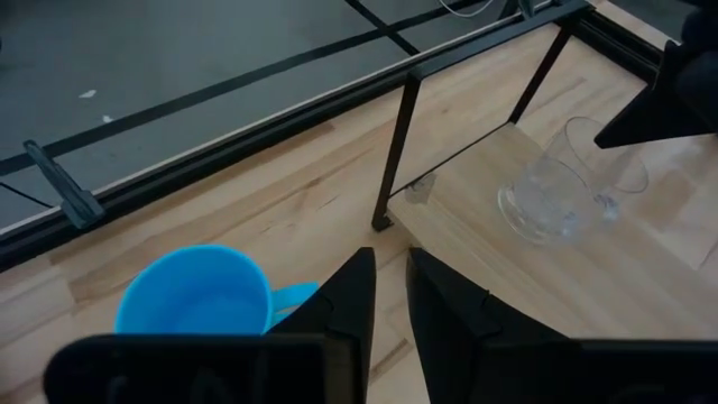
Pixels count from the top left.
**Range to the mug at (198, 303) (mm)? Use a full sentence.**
In camera coordinates, the mug at (198, 303) has a depth of 272 mm.

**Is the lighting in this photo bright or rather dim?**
The lighting is rather dim.

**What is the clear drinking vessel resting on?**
The clear glass is on a wooden board or shelf with a black frame.

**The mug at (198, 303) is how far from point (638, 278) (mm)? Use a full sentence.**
The direct distance between point (638, 278) and the mug at (198, 303) works out to 377 mm.

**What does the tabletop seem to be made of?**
Light-coloured wood

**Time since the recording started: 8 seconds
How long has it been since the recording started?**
It has been 8 seconds since the recording started.

